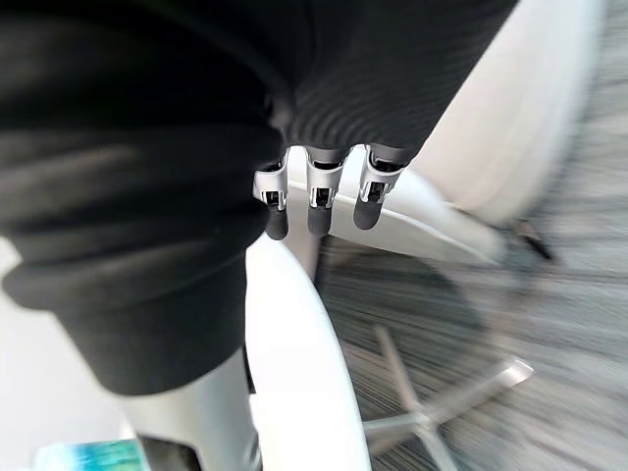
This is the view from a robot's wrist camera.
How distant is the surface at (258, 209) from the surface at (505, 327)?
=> roughly 67.4 cm
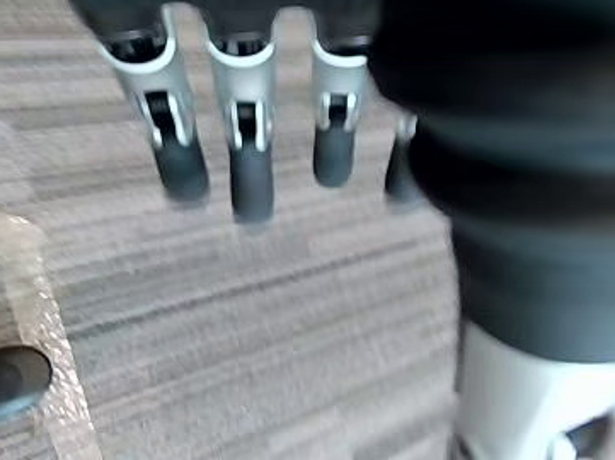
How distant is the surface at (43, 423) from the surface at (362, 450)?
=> roughly 40.5 cm
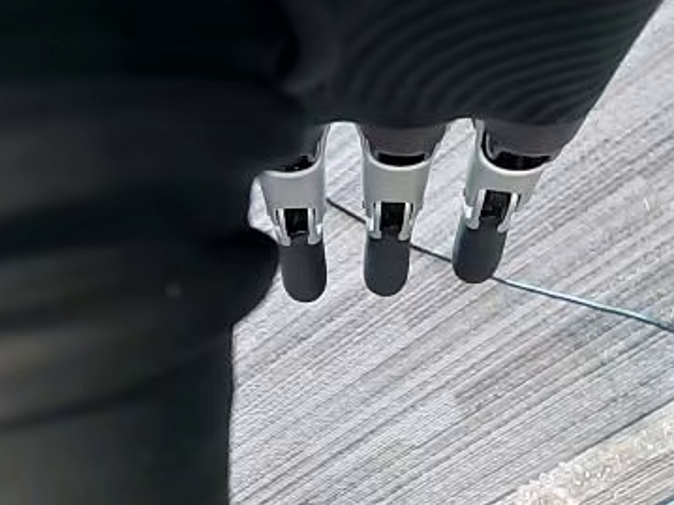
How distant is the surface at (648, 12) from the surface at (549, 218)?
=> roughly 56.8 cm
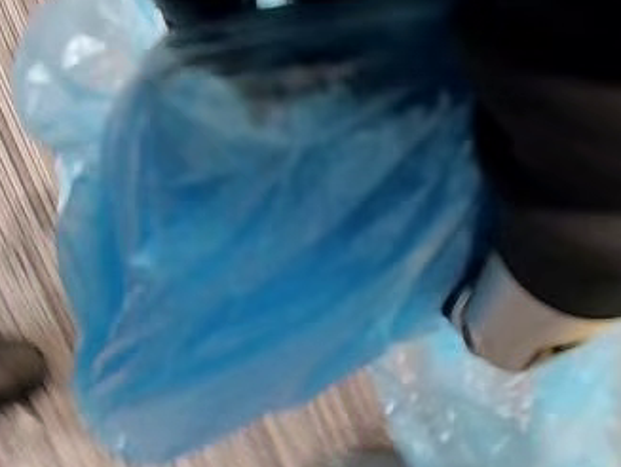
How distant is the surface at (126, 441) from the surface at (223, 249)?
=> roughly 5.1 cm
